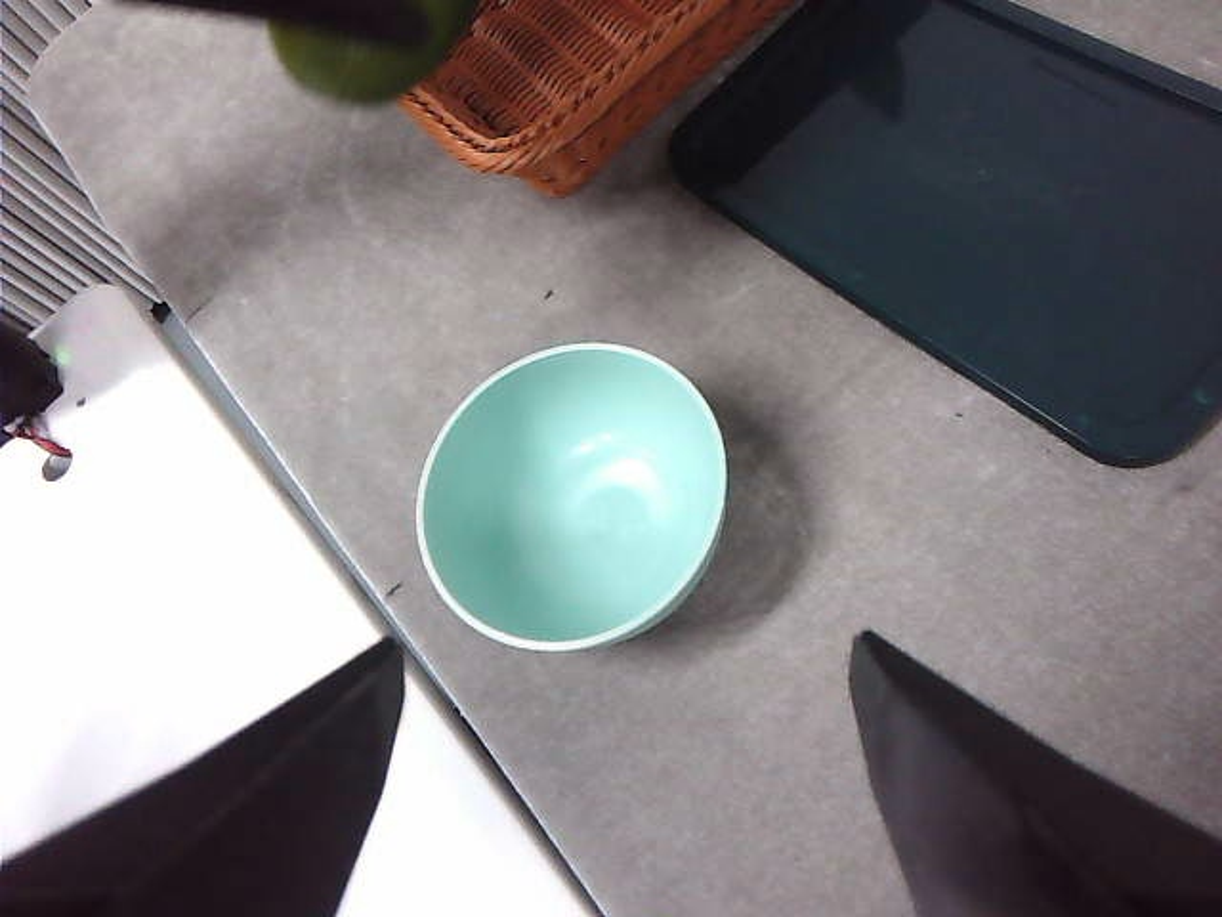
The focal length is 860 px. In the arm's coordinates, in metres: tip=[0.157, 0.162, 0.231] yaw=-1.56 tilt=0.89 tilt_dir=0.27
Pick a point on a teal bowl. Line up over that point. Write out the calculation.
Teal bowl: at (569, 501)
Where the gripper would land: (807, 808)
Offset right in the picture ≈ -0.088 m
Offset up in the picture ≈ 0.123 m
Picture right, in the arm's axes = (cos(yaw), sin(yaw)) = (cos(-1.56), sin(-1.56)) = (0.011, -1.000)
Picture up, in the arm's axes = (-sin(yaw), cos(yaw)) = (1.000, 0.011)
Move = offset right · picture right + offset up · picture up = -0.088 · (0.011, -1.000) + 0.123 · (1.000, 0.011) = (0.122, 0.089) m
Target = tip + move = (0.157, 0.162) + (0.122, 0.089) = (0.279, 0.251) m
Distance to move = √(0.122² + 0.089²) = 0.151 m
Lined up before moving (within 0.02 m)? 0.151 ≥ 0.02, so no
